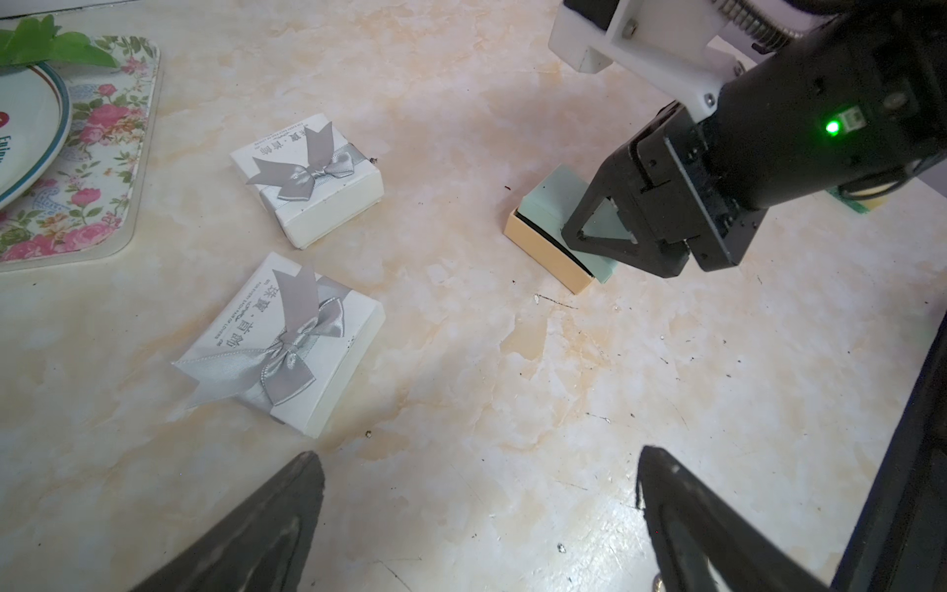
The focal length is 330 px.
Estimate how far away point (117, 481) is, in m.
0.170
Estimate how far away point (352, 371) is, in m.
0.197
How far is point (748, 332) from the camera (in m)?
0.272
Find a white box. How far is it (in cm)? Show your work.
Location: (343, 196)
Edges: (282, 130), (342, 223)
Size in pixels = √((342 - 282)² + (223 - 130)²) = 111 px
True size ≈ 7.6 cm
Distance from the camera = focal length × true size / size in pixels = 330 × 7.6 / 111 = 22.6 cm
